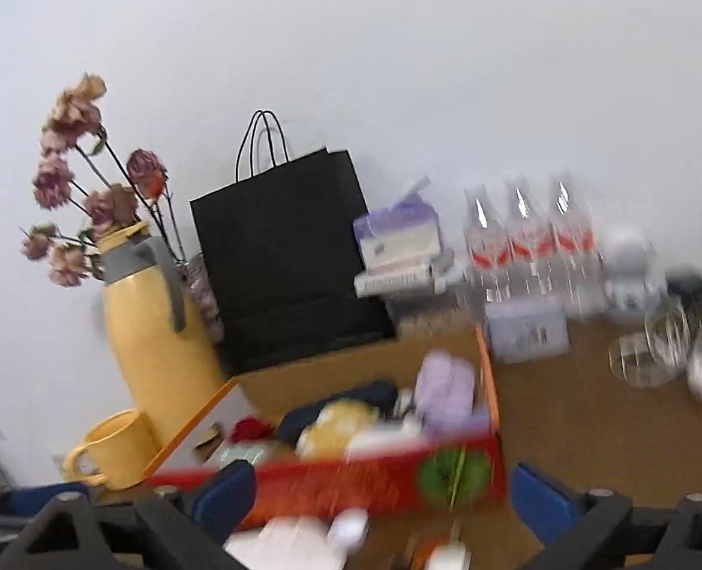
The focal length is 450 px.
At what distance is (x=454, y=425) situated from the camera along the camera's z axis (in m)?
0.387

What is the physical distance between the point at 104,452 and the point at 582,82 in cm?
81.9

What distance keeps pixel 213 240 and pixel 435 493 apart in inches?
19.50

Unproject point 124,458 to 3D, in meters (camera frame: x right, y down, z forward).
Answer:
(-0.293, 0.206, 0.484)

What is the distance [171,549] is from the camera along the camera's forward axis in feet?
0.198

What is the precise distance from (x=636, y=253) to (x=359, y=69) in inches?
18.71

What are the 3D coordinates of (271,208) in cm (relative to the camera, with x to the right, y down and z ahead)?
(-11.0, -10.8, 61.1)

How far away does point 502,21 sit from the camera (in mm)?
548

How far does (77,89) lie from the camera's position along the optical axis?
1.452 ft

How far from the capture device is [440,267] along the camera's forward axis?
1.793 ft

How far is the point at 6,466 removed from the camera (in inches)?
50.41

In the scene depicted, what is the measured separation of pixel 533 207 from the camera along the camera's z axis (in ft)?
1.913

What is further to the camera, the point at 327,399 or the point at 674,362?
the point at 327,399

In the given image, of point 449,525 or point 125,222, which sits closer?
point 449,525

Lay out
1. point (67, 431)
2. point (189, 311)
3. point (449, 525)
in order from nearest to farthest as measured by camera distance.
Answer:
point (449, 525) < point (189, 311) < point (67, 431)

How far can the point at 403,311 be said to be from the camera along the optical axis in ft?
1.911

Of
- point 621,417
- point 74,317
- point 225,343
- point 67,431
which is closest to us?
point 621,417

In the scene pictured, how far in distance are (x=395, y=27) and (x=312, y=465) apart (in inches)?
23.71

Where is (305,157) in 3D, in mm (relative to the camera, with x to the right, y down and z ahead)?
(-61, -169, 576)

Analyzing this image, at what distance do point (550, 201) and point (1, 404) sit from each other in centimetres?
167.3

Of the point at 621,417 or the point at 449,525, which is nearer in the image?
the point at 449,525

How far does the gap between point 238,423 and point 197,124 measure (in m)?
0.514

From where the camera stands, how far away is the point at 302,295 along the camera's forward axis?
62.5 cm
